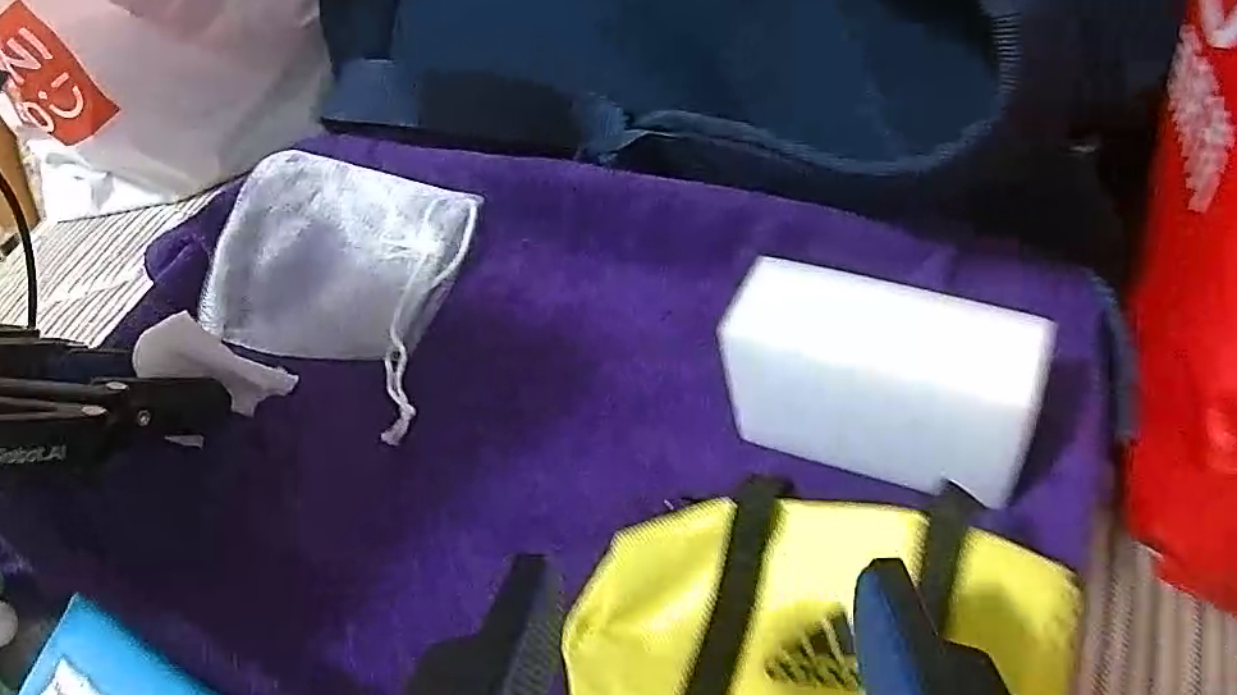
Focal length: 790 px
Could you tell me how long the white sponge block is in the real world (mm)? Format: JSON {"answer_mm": 82}
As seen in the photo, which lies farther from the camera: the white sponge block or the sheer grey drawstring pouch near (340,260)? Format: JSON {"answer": "sheer grey drawstring pouch"}
